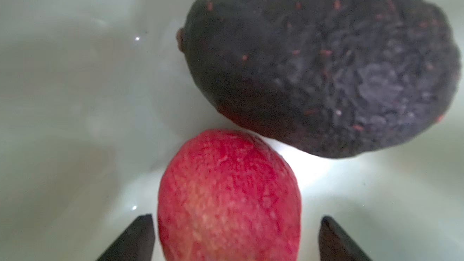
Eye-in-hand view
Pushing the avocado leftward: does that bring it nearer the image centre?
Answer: yes
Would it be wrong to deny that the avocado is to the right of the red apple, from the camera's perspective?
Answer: yes
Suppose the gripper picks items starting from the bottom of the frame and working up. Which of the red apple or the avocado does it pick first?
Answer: the red apple
